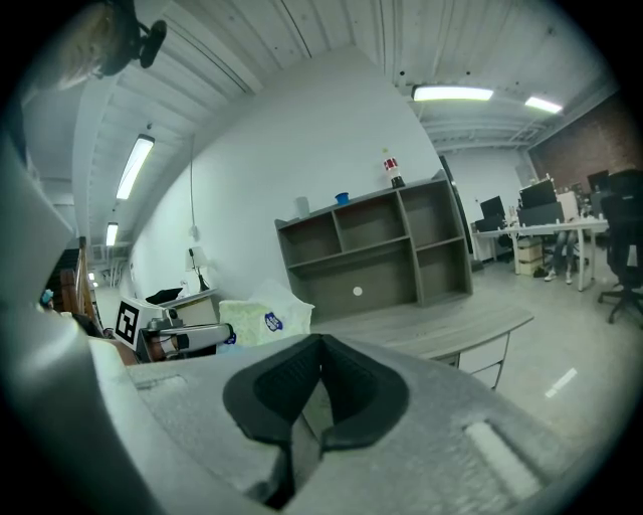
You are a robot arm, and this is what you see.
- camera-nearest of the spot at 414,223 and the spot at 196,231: The spot at 414,223
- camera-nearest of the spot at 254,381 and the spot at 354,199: The spot at 254,381
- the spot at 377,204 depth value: 75.0 centimeters
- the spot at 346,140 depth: 77.1 centimeters
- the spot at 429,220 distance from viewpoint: 68.3 centimeters
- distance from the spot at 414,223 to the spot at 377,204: 21.9 centimeters
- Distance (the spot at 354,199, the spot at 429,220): 41.7 centimeters
